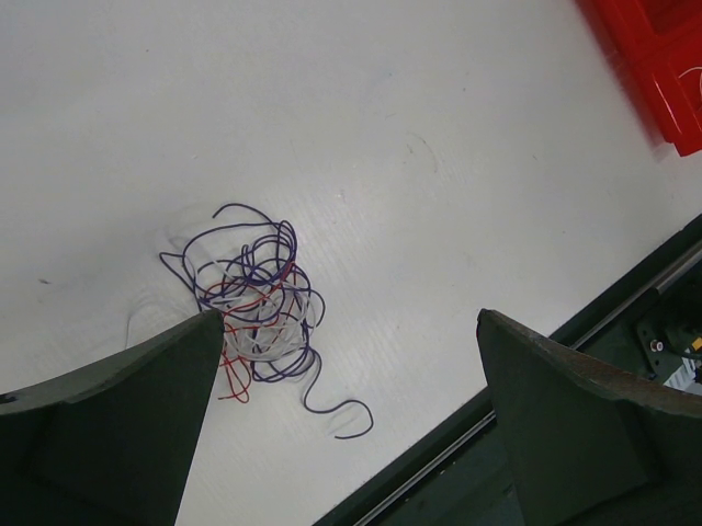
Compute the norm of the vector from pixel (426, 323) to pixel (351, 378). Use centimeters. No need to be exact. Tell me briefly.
Looks like 8 cm.
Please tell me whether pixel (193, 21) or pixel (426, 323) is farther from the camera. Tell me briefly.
Pixel (426, 323) is the more distant one.
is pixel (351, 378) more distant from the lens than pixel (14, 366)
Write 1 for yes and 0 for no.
1
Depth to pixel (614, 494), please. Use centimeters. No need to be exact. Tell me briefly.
It's about 7 cm away.
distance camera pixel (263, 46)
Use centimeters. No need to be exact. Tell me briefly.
Looks like 34 cm.
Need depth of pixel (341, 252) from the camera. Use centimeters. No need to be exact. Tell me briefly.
Pixel (341, 252) sits about 36 cm away.
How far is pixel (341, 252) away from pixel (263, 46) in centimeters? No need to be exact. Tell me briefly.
Around 18 cm.
